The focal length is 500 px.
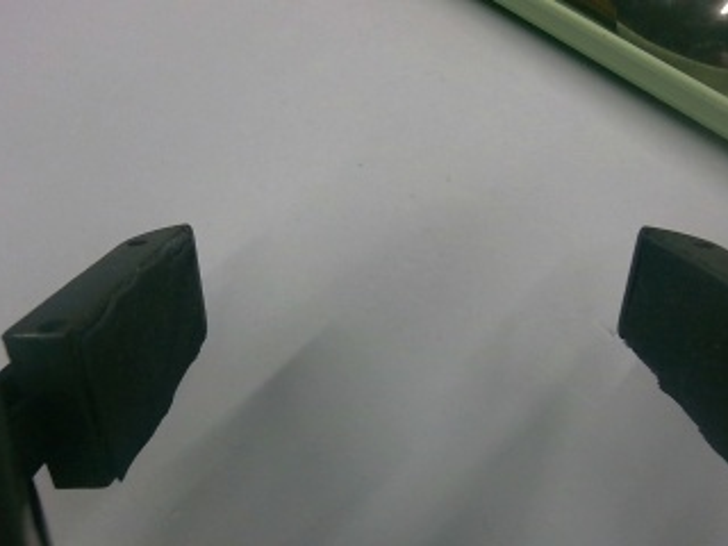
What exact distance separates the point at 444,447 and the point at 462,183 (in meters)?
0.074

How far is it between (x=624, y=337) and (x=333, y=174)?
8.9 centimetres

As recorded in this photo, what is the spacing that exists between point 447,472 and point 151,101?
14.3 cm

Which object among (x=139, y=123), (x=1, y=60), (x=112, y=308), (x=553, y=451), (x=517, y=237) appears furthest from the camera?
(x=1, y=60)

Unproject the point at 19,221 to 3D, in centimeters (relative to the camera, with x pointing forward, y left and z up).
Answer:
(14.1, 9.6, 1.4)

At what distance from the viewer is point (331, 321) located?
0.122 m

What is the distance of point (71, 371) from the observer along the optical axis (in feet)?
0.206

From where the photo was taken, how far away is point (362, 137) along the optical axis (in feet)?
0.498

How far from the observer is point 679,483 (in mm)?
100

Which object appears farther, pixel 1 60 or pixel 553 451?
pixel 1 60

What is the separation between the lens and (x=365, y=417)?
0.110 metres

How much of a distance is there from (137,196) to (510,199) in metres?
0.106

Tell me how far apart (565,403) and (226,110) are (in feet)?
0.428

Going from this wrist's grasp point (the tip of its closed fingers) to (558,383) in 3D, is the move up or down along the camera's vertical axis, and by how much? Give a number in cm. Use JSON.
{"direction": "down", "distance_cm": 3.0}

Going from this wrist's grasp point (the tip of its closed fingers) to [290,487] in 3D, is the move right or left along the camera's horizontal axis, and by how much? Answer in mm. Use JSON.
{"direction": "left", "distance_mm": 24}

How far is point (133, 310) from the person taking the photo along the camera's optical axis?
2.92 inches

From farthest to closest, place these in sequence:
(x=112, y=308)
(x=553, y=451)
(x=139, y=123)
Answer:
(x=139, y=123) → (x=553, y=451) → (x=112, y=308)

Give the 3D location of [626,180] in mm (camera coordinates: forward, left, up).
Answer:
(139, -76, 27)

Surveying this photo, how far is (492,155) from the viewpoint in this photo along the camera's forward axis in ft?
0.479

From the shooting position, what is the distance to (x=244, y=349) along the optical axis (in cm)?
12.0

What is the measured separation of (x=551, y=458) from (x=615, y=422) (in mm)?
17

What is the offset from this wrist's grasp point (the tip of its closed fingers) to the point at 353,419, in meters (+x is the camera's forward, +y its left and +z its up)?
(0.003, 0.011, -0.037)

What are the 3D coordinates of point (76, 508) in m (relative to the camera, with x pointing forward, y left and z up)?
(0.104, 0.060, -0.049)

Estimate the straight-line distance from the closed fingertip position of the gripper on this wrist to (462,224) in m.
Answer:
0.034

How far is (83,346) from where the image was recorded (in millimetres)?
63

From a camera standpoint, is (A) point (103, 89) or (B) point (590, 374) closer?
(B) point (590, 374)

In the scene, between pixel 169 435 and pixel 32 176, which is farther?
pixel 32 176
